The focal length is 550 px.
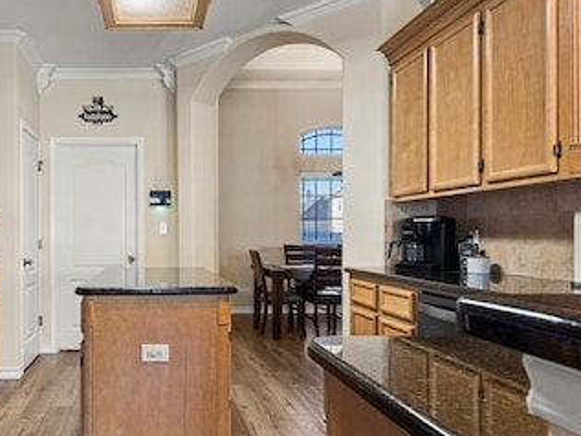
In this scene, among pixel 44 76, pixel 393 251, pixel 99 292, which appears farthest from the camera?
pixel 44 76

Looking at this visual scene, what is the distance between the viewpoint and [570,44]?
231 cm

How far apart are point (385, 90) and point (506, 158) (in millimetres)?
1254

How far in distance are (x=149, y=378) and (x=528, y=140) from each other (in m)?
1.87

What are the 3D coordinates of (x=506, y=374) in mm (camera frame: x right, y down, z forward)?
(383, 289, 1092)

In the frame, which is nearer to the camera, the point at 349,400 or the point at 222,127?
the point at 349,400

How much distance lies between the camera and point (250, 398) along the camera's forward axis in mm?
3762

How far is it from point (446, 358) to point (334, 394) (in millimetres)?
235

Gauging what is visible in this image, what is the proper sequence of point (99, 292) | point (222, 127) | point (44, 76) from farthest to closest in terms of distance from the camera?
point (222, 127) > point (44, 76) > point (99, 292)

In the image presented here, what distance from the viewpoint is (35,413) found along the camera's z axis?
327 cm

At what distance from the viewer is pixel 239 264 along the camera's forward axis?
7271 mm

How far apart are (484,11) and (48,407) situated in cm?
336

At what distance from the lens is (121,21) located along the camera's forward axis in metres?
2.96

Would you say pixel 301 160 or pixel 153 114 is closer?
pixel 153 114

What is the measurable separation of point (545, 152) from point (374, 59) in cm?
159

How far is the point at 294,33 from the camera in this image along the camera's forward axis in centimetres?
426

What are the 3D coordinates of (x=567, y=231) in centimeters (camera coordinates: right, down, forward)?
(119, 7, 272)

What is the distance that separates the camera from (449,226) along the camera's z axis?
11.0 ft

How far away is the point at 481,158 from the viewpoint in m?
2.83

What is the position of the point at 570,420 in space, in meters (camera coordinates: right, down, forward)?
(0.20, 0.15, 0.44)

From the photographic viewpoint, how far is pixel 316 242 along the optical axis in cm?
758

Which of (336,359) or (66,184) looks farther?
(66,184)

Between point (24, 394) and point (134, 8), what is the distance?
2724 millimetres
